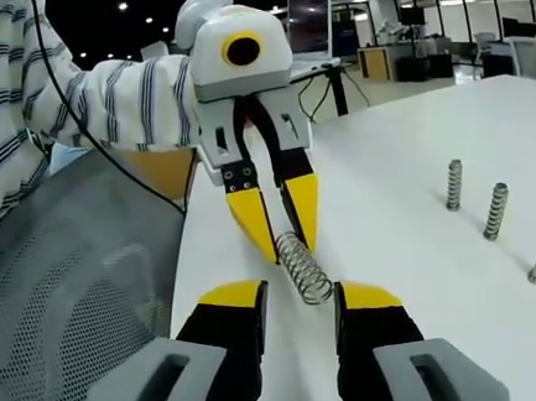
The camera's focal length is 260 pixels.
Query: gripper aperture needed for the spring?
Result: 1.6 centimeters
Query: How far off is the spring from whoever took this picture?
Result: 12.6 centimeters
